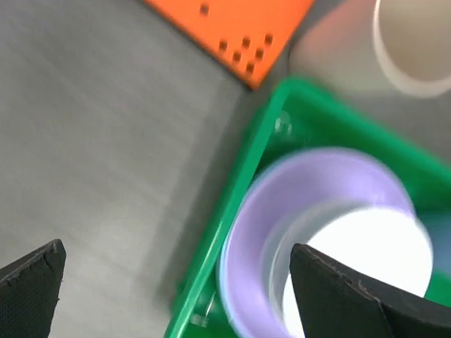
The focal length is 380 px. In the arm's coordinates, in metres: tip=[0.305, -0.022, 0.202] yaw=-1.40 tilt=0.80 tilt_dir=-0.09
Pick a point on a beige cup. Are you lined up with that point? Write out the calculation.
Beige cup: pixel (405, 34)
Where the gripper would land if lowered straight down: (126, 201)
Error right in the picture ≈ 0.207 m
Error up in the picture ≈ 0.135 m
Picture right, in the arm's axes = (cos(yaw), sin(yaw)) = (cos(-1.40), sin(-1.40)) = (0.170, -0.985)
Picture up, in the arm's axes = (-sin(yaw), cos(yaw)) = (0.985, 0.170)
Move = error right · picture right + error up · picture up = 0.207 · (0.170, -0.985) + 0.135 · (0.985, 0.170) = (0.168, -0.181) m
Goal = tip + move = (0.305, -0.022) + (0.168, -0.181) = (0.473, -0.203) m
Length of the move = √(0.168² + (-0.181)²) = 0.247 m
Lined up (within 0.02 m)? 0.247 ≥ 0.02, so no
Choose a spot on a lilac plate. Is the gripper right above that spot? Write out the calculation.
Lilac plate: pixel (317, 175)
Where the gripper would land if lowered straight down: (126, 201)
Error right in the picture ≈ 0.170 m
Error up in the picture ≈ 0.023 m
Picture right, in the arm's axes = (cos(yaw), sin(yaw)) = (cos(-1.40), sin(-1.40)) = (0.170, -0.985)
Picture up, in the arm's axes = (-sin(yaw), cos(yaw)) = (0.985, 0.170)
Move = error right · picture right + error up · picture up = 0.170 · (0.170, -0.985) + 0.023 · (0.985, 0.170) = (0.052, -0.164) m
Goal = tip + move = (0.305, -0.022) + (0.052, -0.164) = (0.357, -0.186) m
Length of the move = √(0.052² + (-0.164)²) = 0.172 m
Lined up (within 0.02 m)? 0.172 ≥ 0.02, so no
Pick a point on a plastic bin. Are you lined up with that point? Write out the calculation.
Plastic bin: pixel (301, 116)
Where the gripper would land if lowered straight down: (126, 201)
Error right in the picture ≈ 0.151 m
Error up in the picture ≈ 0.075 m
Picture right, in the arm's axes = (cos(yaw), sin(yaw)) = (cos(-1.40), sin(-1.40)) = (0.170, -0.985)
Picture up, in the arm's axes = (-sin(yaw), cos(yaw)) = (0.985, 0.170)
Move = error right · picture right + error up · picture up = 0.151 · (0.170, -0.985) + 0.075 · (0.985, 0.170) = (0.100, -0.136) m
Goal = tip + move = (0.305, -0.022) + (0.100, -0.136) = (0.405, -0.158) m
Length of the move = √(0.100² + (-0.136)²) = 0.169 m
Lined up (within 0.02 m)? 0.169 ≥ 0.02, so no
